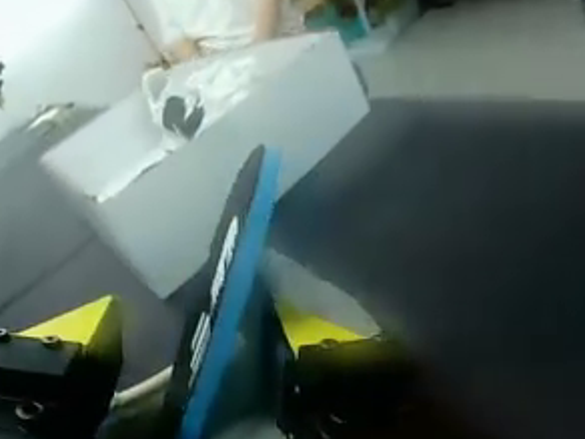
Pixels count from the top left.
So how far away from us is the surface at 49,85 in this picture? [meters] 3.731 m
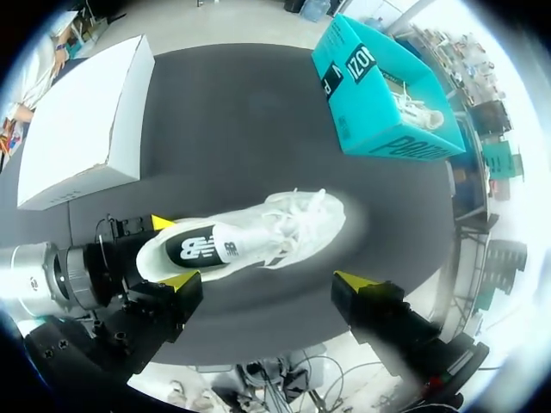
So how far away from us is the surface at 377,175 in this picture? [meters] 0.347 m
